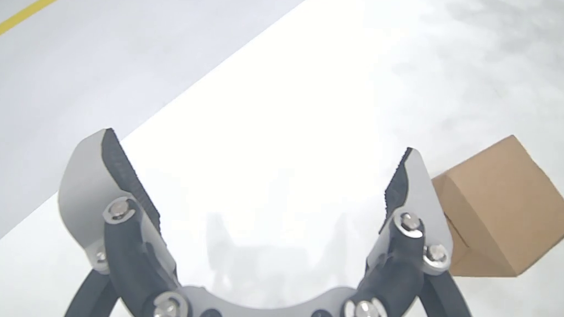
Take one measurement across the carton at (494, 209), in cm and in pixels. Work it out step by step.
Real size ≈ 8.2 cm
Endpoints: (467, 159), (527, 268)
Size in the image = √((527 − 467)² + (268 − 159)²) = 124 px
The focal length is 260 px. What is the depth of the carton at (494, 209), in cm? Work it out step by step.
Depth = focal length × real size / size in the image = 260 × 8.2 / 124 = 17.2 cm
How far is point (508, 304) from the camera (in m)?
0.222
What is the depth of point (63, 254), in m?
0.214
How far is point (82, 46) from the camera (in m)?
1.183
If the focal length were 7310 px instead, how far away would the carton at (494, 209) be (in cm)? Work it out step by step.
Depth = focal length × real size / size in the image = 7310 × 8.2 / 124 = 483.4 cm
